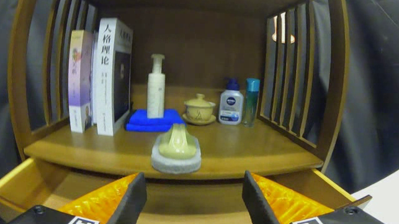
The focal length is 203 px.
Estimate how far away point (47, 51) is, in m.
0.310
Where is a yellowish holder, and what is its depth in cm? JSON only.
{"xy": [177, 143], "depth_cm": 28.1}
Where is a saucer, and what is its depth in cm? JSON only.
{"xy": [200, 123], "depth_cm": 50.3}
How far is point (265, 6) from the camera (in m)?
0.479
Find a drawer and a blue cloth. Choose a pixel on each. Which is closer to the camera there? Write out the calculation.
Drawer: pixel (170, 212), depth ≈ 29.6 cm
Blue cloth: pixel (153, 124), depth ≈ 44.5 cm
Depths: 29.6 < 44.5
Answer: drawer
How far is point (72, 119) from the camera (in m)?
0.365
